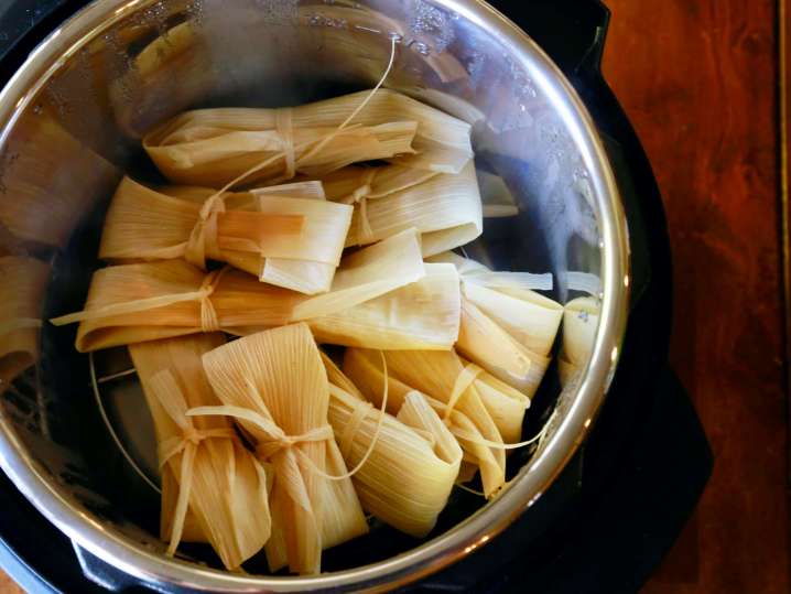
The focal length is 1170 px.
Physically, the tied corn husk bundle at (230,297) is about 16 centimetres in length.
